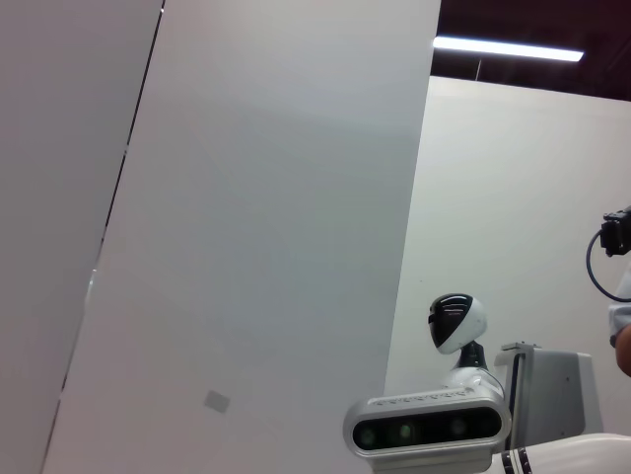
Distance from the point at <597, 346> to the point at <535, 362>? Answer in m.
Just about 1.218 m.
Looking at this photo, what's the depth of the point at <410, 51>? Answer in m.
0.870 m, roughly.
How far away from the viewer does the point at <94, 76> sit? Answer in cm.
Roughly 74.5 cm from the viewpoint.
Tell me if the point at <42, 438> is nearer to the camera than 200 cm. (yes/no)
Yes.
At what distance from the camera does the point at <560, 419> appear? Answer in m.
1.888 m from the camera.
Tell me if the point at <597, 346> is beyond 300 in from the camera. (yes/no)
No.
